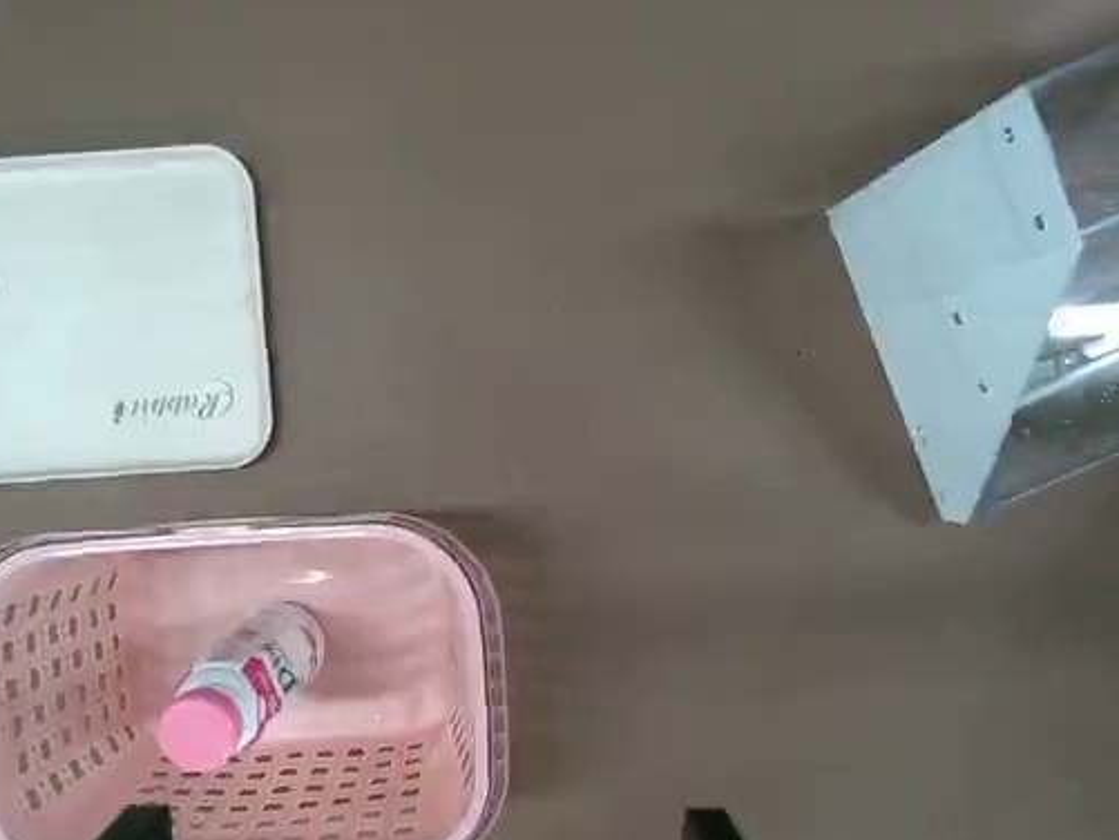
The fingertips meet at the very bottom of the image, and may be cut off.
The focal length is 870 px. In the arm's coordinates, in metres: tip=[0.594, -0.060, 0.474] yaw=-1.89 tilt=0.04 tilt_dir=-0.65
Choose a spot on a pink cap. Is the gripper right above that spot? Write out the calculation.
Pink cap: pixel (199, 729)
Spot straight below the gripper: (465, 587)
Error right in the picture ≈ -0.133 m
Error up in the picture ≈ -0.068 m
Picture right, in the arm's axes = (cos(yaw), sin(yaw)) = (cos(-1.89), sin(-1.89)) = (-0.314, -0.949)
Picture up, in the arm's axes = (-sin(yaw), cos(yaw)) = (0.949, -0.314)
Move = error right * picture right + error up * picture up = -0.133 * (-0.314, -0.949) + (-0.068) * (0.949, -0.314) = (-0.023, 0.148) m
New position = tip + move = (0.594, -0.060) + (-0.023, 0.148) = (0.571, 0.088) m
Distance to move = sqrt((-0.023)^2 + 0.148^2) = 0.150 m
Lined up (within 0.02 m)? 0.150 >= 0.02, so no
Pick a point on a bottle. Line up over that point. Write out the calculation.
Bottle: pixel (264, 662)
Spot straight below the gripper: (465, 587)
Error right in the picture ≈ -0.116 m
Error up in the picture ≈ -0.049 m
Picture right, in the arm's axes = (cos(yaw), sin(yaw)) = (cos(-1.89), sin(-1.89)) = (-0.314, -0.949)
Picture up, in the arm's axes = (-sin(yaw), cos(yaw)) = (0.949, -0.314)
Move = error right * picture right + error up * picture up = -0.116 * (-0.314, -0.949) + (-0.049) * (0.949, -0.314) = (-0.010, 0.125) m
New position = tip + move = (0.594, -0.060) + (-0.010, 0.125) = (0.584, 0.065) m
Distance to move = sqrt((-0.010)^2 + 0.125^2) = 0.125 m
Lined up already (within 0.02 m)? 0.125 >= 0.02, so no
